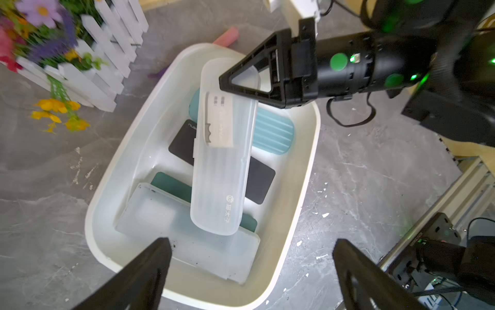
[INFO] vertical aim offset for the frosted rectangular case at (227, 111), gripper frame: Up 32 millimeters.
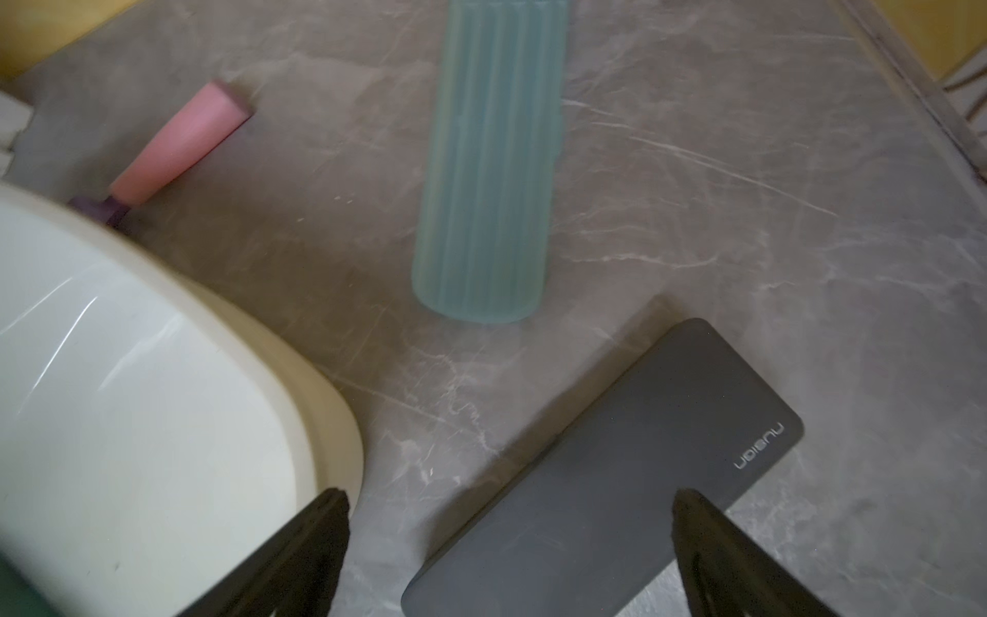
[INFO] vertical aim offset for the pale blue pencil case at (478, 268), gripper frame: Up 15 millimeters.
